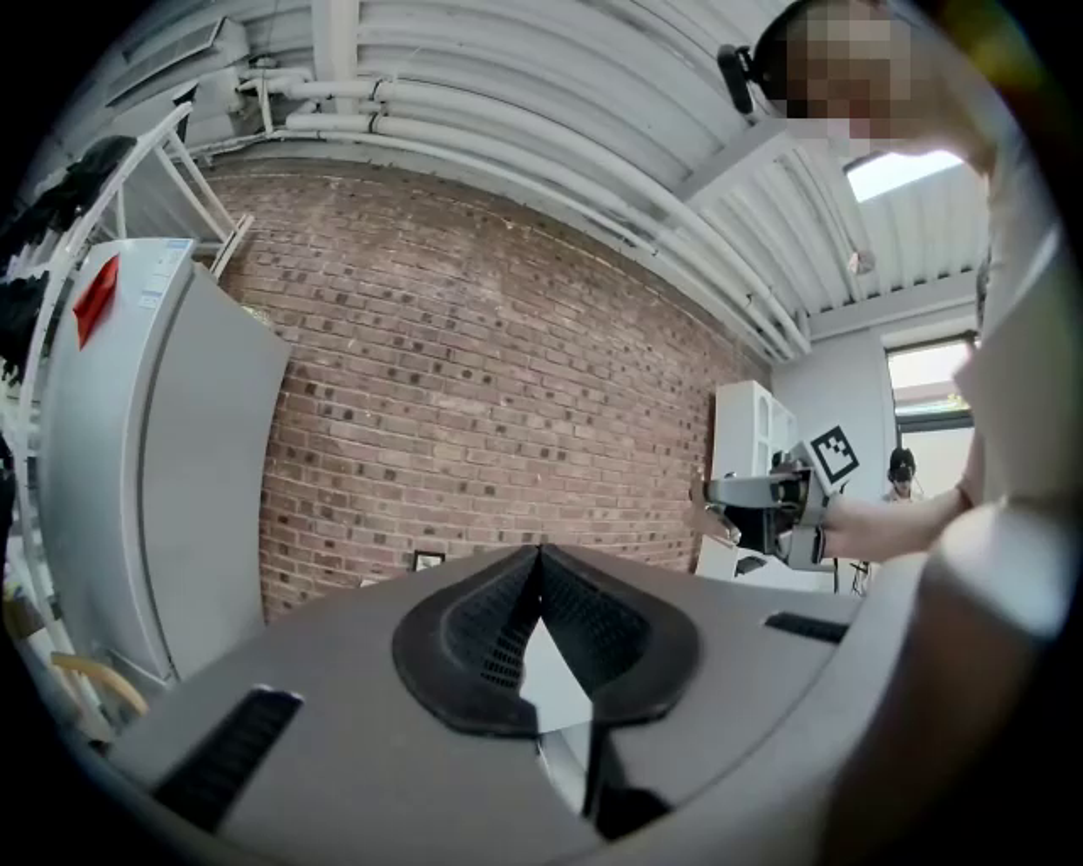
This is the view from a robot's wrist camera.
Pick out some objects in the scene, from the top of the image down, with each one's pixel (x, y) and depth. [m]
white cabinet: [752, 425], 1.304 m
small picture frame: [423, 560], 0.808 m

